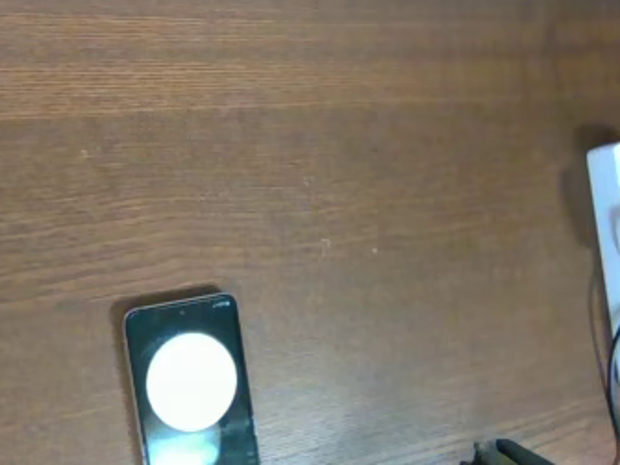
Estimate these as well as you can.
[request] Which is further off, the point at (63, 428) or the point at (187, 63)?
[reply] The point at (187, 63).
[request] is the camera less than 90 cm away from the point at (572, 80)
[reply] Yep.
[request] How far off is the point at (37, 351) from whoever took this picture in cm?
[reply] Approximately 30.4 cm.
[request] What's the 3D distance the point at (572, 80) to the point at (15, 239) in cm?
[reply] Approximately 48.1 cm.
